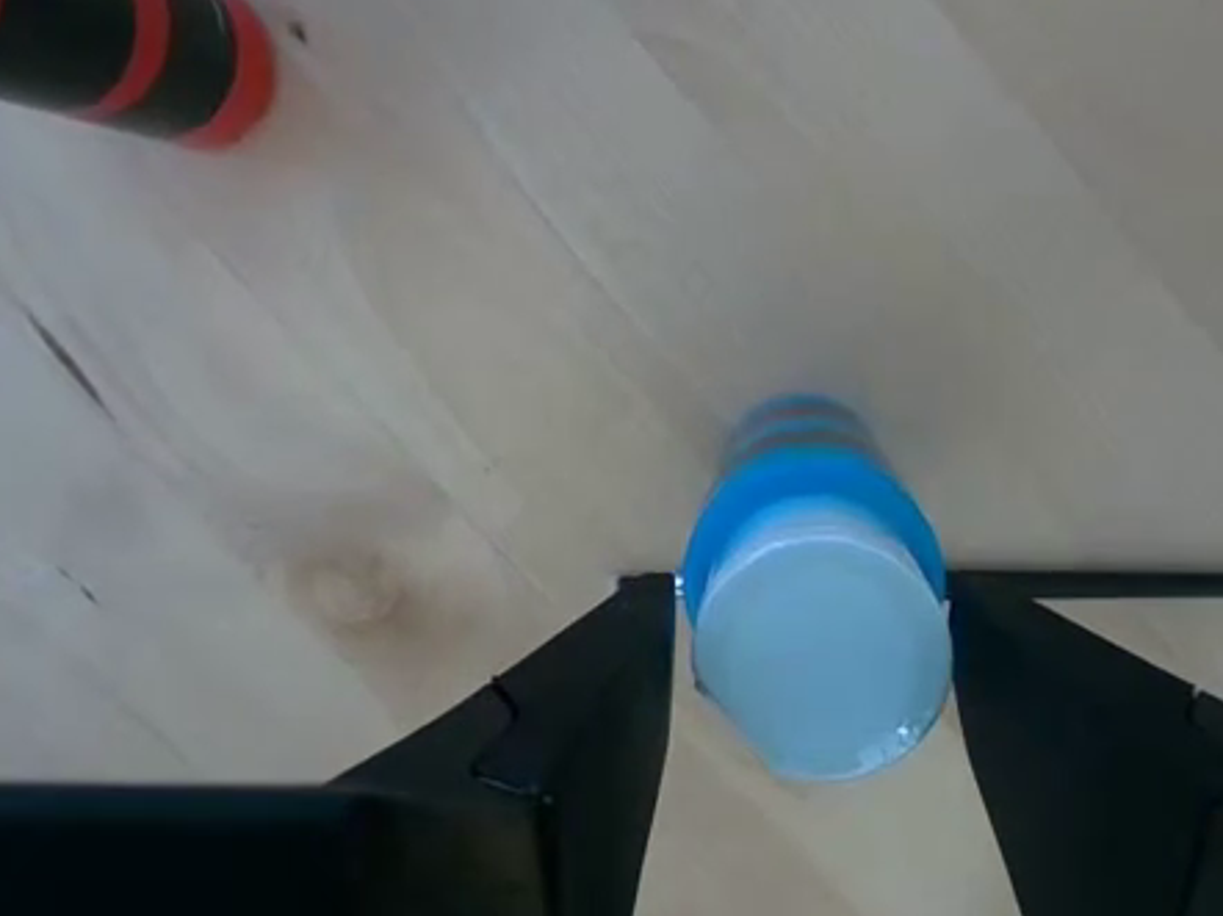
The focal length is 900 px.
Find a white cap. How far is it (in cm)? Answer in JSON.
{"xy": [820, 626], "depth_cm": 9.2}
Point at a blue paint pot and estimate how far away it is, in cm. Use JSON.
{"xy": [814, 571], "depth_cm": 9.3}
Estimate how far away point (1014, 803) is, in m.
0.087
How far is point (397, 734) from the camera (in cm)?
20.5
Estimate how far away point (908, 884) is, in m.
0.204
